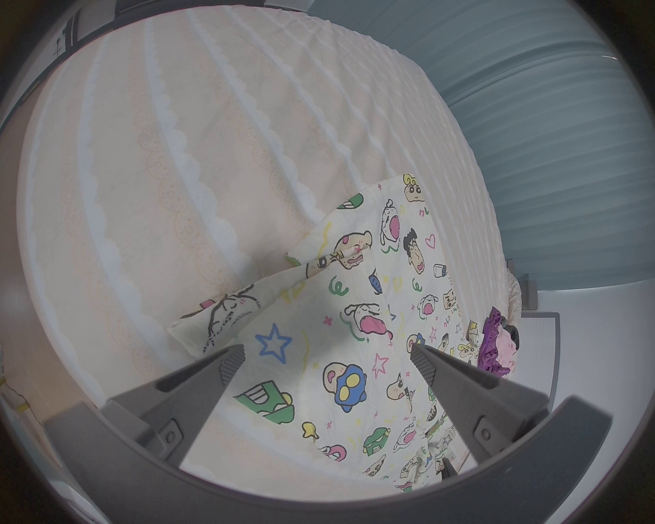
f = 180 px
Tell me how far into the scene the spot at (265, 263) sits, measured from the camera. 12.9 centimetres
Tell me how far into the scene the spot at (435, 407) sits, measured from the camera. 24.5 centimetres
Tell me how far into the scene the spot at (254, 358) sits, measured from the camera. 10.1 centimetres
